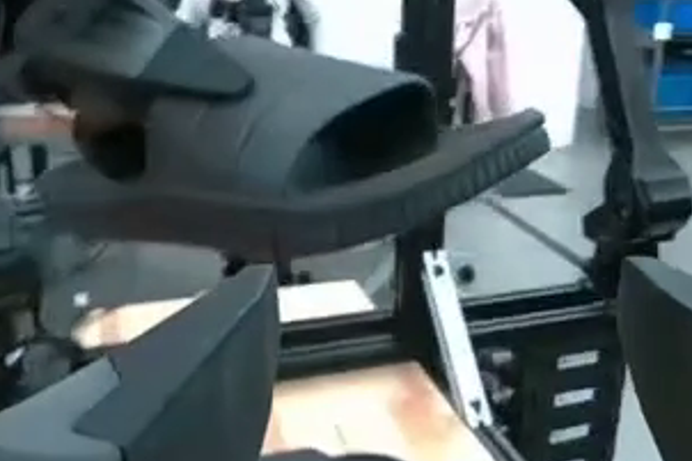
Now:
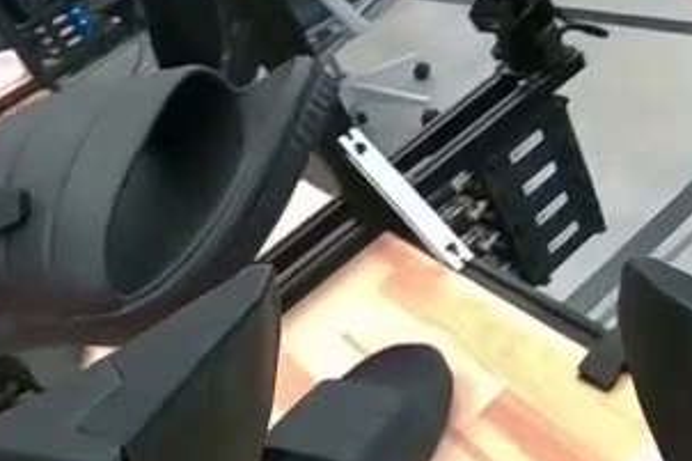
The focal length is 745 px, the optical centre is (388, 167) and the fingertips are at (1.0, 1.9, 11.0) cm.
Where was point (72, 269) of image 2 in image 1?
[259, 156]
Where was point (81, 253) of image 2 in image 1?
[275, 147]
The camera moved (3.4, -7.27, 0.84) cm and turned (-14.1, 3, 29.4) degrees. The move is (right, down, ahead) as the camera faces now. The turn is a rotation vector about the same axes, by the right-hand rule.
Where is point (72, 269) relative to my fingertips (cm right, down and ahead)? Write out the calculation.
Same point in image 1: (259, 156)
Lens distortion: small
Corrected for the turn = (259, 156) rotated by (14.1, -3, -29.4) degrees = (181, 54)
Shift in y = 54 − 269 = -215 px
Pixels from centre = 54 − 167 = -113 px
Depth = (focal length × move down − pixels from centre × move ahead) ÷ shift = (745 × (-7.27) − (-113) × 0.84) ÷ (-215) = (-5416.15 − (-94.92)) ÷ (-215) = -5321.23 ÷ (-215) = 24.7 cm
Right of the camera = (x − centre x) × depth ÷ focal length = (72 − 388) × 24.7 ÷ 745 = -10.5 cm
Down from the camera = (y − centre y) × depth ÷ focal length = (269 − 167) × 24.7 ÷ 745 = 3.4 cm
Offset = (right, down, depth) − fingertips = (-10.5, 3.4, 24.7) − (1.0, 1.9, 11.0) = (-11.5, 1.5, 13.7) cm
Would closing now pinch that exact spot? no
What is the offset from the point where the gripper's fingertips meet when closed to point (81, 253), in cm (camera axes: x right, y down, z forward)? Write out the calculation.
Same point in image 1: (275, 147)
Lens distortion: small
Corrected for the turn = (275, 147) rotated by (14.1, -3, -29.4) degrees = (190, 37)
Shift in y = 37 − 253 = -216 px
Pixels from centre = 37 − 167 = -130 px
Depth = (focal length × move down − pixels from centre × move ahead) ÷ shift = (745 × (-7.27) − (-130) × 0.84) ÷ (-216) = (-5416.15 − (-109.2)) ÷ (-216) = -5306.95 ÷ (-216) = 24.6 cm
Right of the camera = (x − centre x) × depth ÷ focal length = (81 − 388) × 24.6 ÷ 745 = -10.1 cm
Down from the camera = (y − centre y) × depth ÷ focal length = (253 − 167) × 24.6 ÷ 745 = 2.8 cm
Offset = (right, down, depth) − fingertips = (-10.1, 2.8, 24.6) − (1.0, 1.9, 11.0) = (-11.1, 0.9, 13.6) cm
Would closing now pinch that exact spot? no
